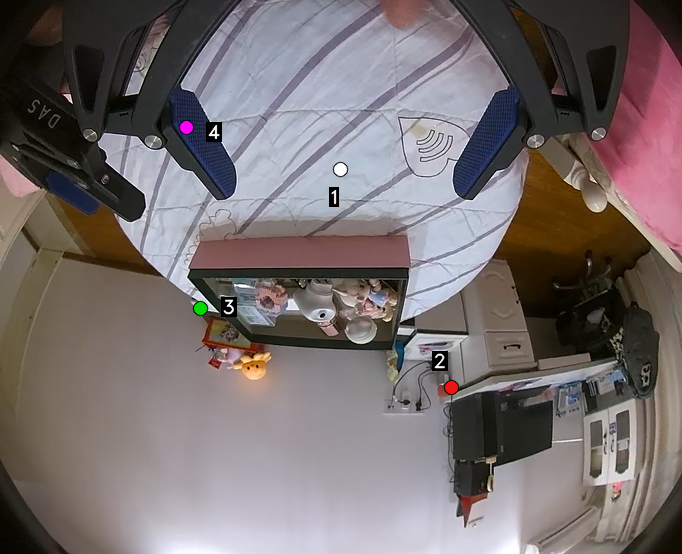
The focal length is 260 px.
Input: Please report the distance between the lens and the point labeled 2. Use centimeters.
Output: ~131.9 cm
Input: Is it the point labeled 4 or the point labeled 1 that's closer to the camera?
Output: the point labeled 4
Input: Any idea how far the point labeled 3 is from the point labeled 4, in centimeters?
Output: ~142.1 cm
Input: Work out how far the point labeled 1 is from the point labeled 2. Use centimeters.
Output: ~145.2 cm
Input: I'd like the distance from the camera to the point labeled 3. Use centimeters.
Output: ~125.4 cm
